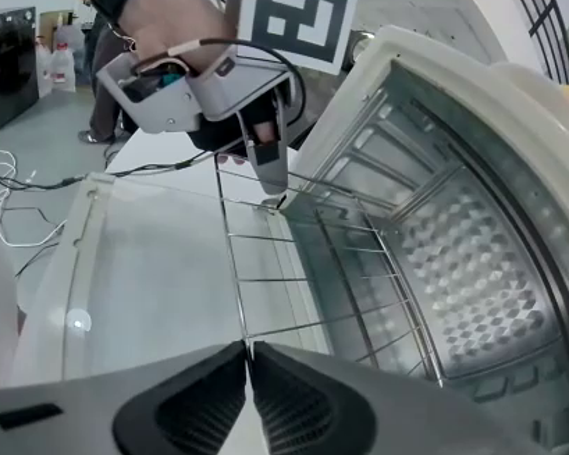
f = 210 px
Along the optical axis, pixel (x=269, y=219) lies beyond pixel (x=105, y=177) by 0.118 meters.
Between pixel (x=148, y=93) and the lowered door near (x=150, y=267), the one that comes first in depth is pixel (x=148, y=93).
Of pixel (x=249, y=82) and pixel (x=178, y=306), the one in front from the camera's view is pixel (x=249, y=82).
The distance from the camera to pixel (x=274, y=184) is 0.190 meters.
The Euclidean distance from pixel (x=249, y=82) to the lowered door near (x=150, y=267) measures 0.173 meters.
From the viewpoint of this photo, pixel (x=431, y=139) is 0.245 meters away.
